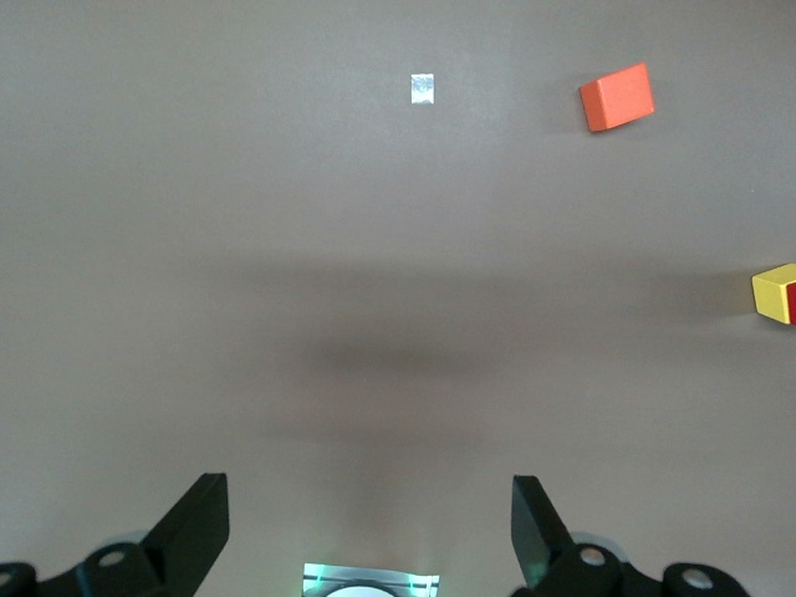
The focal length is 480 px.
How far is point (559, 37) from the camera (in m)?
0.505
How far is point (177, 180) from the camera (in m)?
0.542
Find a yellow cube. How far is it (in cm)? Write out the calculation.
Pixel: (775, 286)
Opposite edges: (774, 269), (774, 319)
Apparent size = 319 - 269 = 50 px
Real size ≈ 5.8 cm
Distance = focal length · real size / apparent size = 480 · 5.8 / 50 = 55.7 cm
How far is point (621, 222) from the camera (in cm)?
55.6
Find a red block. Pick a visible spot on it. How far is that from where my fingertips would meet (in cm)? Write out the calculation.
Where the fingertips would meet: pixel (371, 486), depth ≈ 16.4 cm
Red block: pixel (617, 98), depth ≈ 47.6 cm
Forward = object depth - fingertip depth = 47.6 - 16.4 = 31.2 cm
Right of the fingertips ≈ 22.5 cm
Down from the fingertips ≈ -26.7 cm
Distance = √(forward² + right² + down²) = √(31.2² + 22.5² + (-26.7)²) = 46.8 cm
